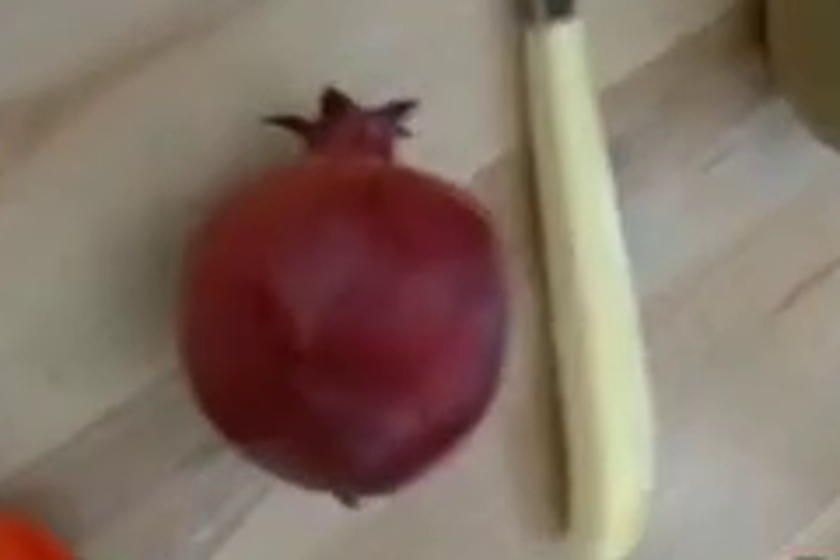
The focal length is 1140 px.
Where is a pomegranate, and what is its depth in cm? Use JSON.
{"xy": [341, 274], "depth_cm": 13.9}
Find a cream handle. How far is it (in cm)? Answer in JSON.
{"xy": [589, 267], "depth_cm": 20.1}
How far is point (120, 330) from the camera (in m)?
0.164
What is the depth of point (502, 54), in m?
0.186
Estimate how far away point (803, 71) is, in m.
0.207
